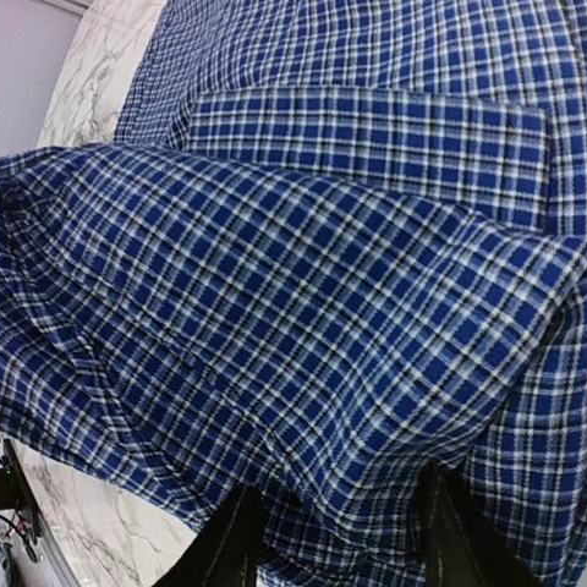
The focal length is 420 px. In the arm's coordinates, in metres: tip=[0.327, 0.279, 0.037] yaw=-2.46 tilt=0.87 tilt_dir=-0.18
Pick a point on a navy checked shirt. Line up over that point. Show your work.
Navy checked shirt: pixel (366, 250)
Going straight down, the gripper lands at: (332, 504)
Offset right in the picture: about 0.013 m
Offset up in the picture: about 0.059 m
Picture right, in the arm's axes = (cos(yaw), sin(yaw)) = (cos(-2.46), sin(-2.46)) = (-0.777, -0.630)
Picture up, in the arm's axes = (-sin(yaw), cos(yaw)) = (0.630, -0.777)
Move = offset right * picture right + offset up * picture up = 0.013 * (-0.777, -0.630) + 0.059 * (0.630, -0.777) = (0.027, -0.054) m
New position = tip + move = (0.327, 0.279) + (0.027, -0.054) = (0.354, 0.225) m
Length of the move = sqrt(0.027^2 + (-0.054)^2) = 0.060 m
Lined up before moving (within 0.02 m)? 0.060 >= 0.02, so no
